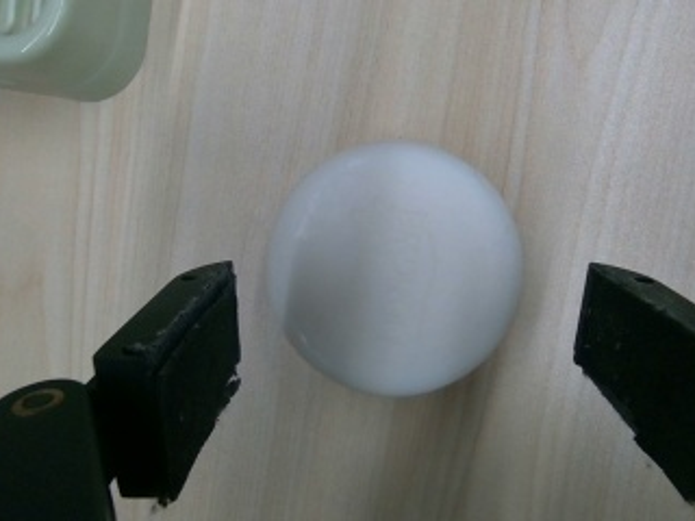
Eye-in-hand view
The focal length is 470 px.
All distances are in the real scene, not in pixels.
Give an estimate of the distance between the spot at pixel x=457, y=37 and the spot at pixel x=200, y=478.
6.7in.
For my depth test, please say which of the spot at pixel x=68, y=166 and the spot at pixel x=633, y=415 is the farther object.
The spot at pixel x=68, y=166.
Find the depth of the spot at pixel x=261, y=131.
6.1in.
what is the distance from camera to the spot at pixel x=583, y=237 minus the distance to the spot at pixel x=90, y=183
-1.1in.
